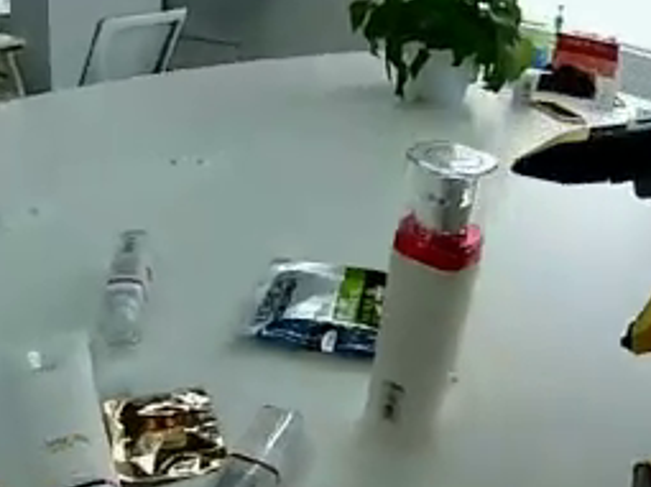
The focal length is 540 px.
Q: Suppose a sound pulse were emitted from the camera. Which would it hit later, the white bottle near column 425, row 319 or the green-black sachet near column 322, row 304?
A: the green-black sachet
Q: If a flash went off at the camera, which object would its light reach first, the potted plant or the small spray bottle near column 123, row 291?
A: the small spray bottle
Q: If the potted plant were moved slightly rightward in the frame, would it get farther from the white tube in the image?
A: yes
